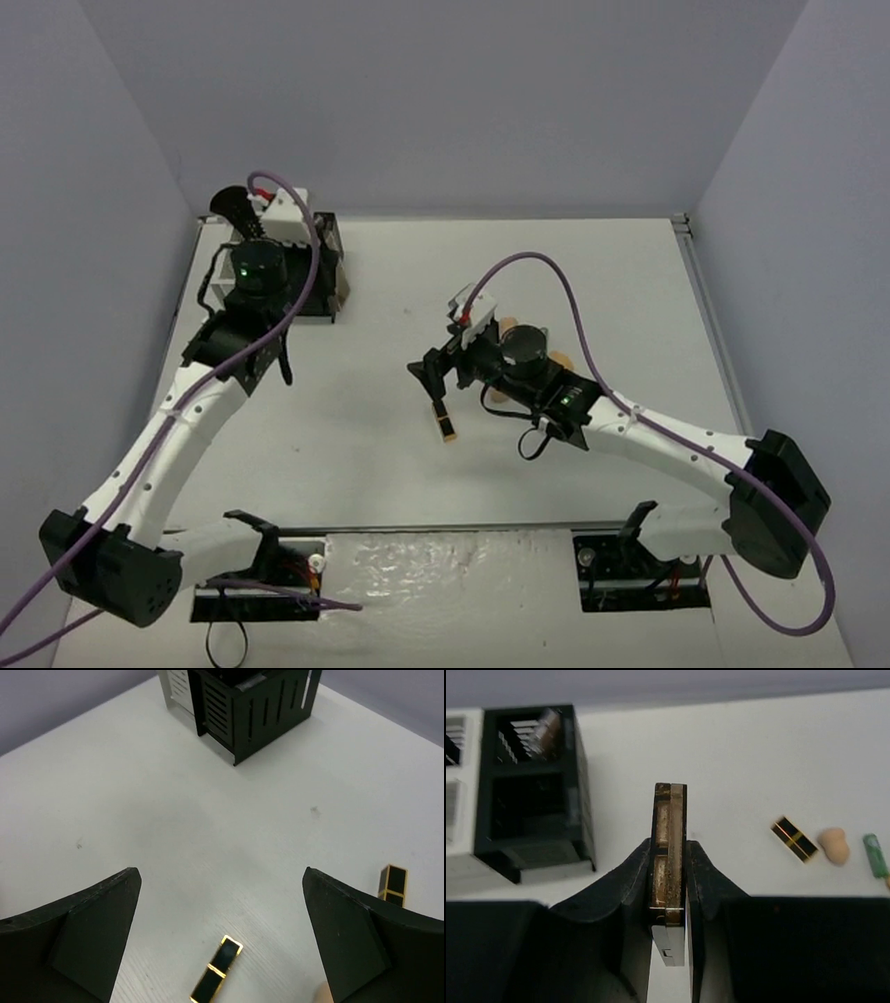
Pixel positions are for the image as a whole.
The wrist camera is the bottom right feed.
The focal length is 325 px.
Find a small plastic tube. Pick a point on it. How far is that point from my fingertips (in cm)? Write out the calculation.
Where the fingertips would meet: pixel (672, 846), depth ~ 14.9 cm
Small plastic tube: pixel (875, 854), depth ~ 49.5 cm
Ahead = object depth - fingertip depth = 49.5 - 14.9 = 34.6 cm
Right of the fingertips ~ 30.0 cm
Down from the fingertips ~ 5.3 cm
Distance = sqrt(ahead**2 + right**2 + down**2) = sqrt(34.6**2 + 30.0**2 + 5.3**2) = 46.1 cm
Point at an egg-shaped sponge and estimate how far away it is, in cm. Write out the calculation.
Location: (834, 846)
Opposite edges: (826, 828), (844, 864)
Span in pixels = sqrt((844 - 826)**2 + (864 - 828)**2) = 40 px
True span ~ 5.8 cm
Distance = focal length * true span / span in pixels = 325 * 5.8 / 40 = 47.1 cm
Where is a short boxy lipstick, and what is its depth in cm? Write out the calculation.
Location: (793, 839)
Opposite edges: (776, 821), (811, 856)
Span in pixels = sqrt((811 - 776)**2 + (856 - 821)**2) = 49 px
True span ~ 7.2 cm
Distance = focal length * true span / span in pixels = 325 * 7.2 / 49 = 47.8 cm
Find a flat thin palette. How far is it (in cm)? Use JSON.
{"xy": [669, 811], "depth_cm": 12.3}
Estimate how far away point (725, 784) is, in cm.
53.9
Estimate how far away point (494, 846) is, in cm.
31.9
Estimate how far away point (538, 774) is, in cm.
36.2
